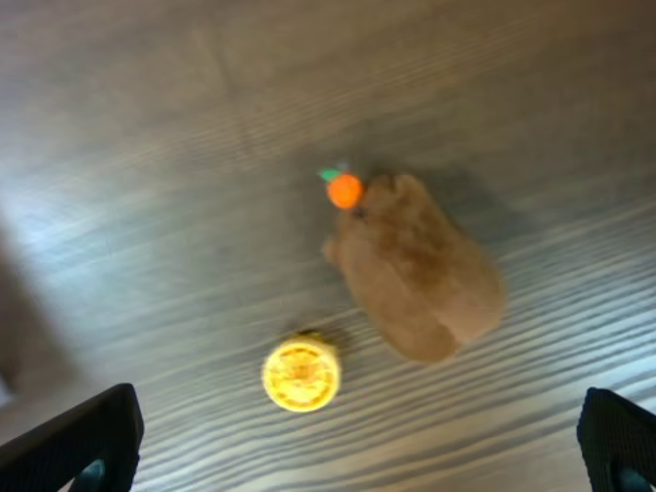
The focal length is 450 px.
<question>To give the yellow disc more sideways clearance from the brown plush, which way should the yellow disc be slid in the image, left or right?</question>
<answer>Left.</answer>
<question>If I rotate the picture 90 degrees clockwise, is the gripper above or below the yellow disc?</question>
<answer>Below.</answer>
